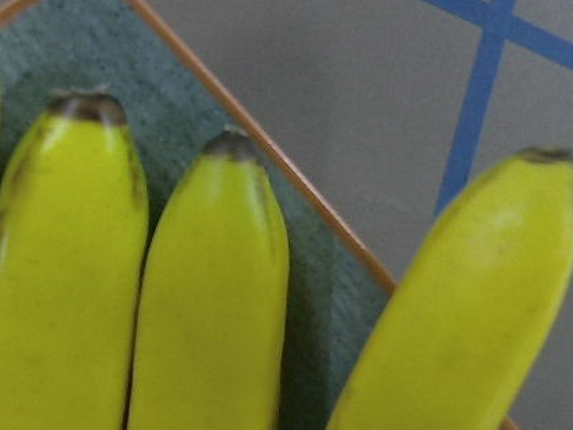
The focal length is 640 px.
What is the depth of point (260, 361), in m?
0.150
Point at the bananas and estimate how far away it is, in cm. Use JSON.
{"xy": [198, 416], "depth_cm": 14.7}
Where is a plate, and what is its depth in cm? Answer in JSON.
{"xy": [321, 309], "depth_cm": 17.6}
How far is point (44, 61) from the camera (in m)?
0.149
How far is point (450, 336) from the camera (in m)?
0.129
